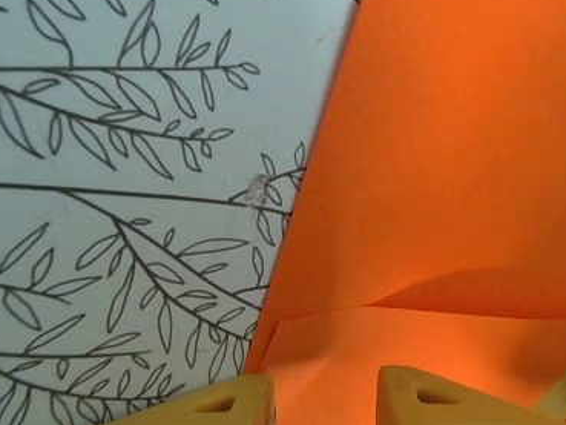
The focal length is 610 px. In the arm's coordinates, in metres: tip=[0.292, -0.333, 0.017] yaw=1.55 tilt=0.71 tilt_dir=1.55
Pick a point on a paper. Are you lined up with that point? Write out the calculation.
Paper: at (519, 82)
Spot straight below the gripper: (306, 382)
Offset right in the picture ~ 0.049 m
Offset up in the picture ~ 0.040 m
Picture right, in the arm's axes = (cos(yaw), sin(yaw)) = (cos(1.55), sin(1.55)) = (0.021, 1.000)
Picture up, in the arm's axes = (-sin(yaw), cos(yaw)) = (-1.000, 0.021)
Move = offset right * picture right + offset up * picture up = 0.049 * (0.021, 1.000) + 0.040 * (-1.000, 0.021) = (-0.039, 0.050) m
Target = tip + move = (0.292, -0.333) + (-0.039, 0.050) = (0.253, -0.283) m
Distance to move = sqrt((-0.039)**2 + 0.050**2) = 0.063 m
Lined up (within 0.02 m)? 0.063 >= 0.02, so no
